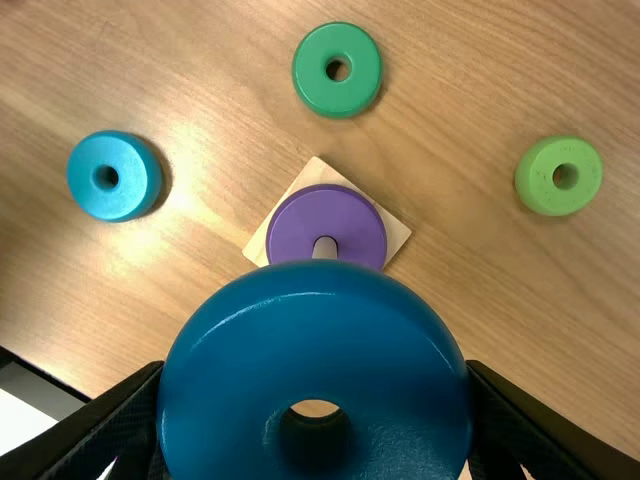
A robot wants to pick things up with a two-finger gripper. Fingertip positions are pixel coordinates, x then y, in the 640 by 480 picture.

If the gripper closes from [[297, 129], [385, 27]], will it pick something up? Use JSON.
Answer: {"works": true}

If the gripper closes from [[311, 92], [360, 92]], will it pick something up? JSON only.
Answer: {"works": false, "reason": "too_narrow"}

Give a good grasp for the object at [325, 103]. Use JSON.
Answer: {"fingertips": [[277, 66], [395, 83]]}

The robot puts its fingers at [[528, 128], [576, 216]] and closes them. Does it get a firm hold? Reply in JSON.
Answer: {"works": true}

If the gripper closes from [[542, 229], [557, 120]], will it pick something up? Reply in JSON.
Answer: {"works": true}

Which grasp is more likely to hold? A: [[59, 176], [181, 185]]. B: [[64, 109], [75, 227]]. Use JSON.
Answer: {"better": "A", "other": "slips"}

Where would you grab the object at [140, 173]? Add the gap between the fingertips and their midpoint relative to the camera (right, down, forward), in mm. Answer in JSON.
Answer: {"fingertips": [[112, 117], [127, 235]], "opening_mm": 83, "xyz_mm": [-137, -46, 274]}

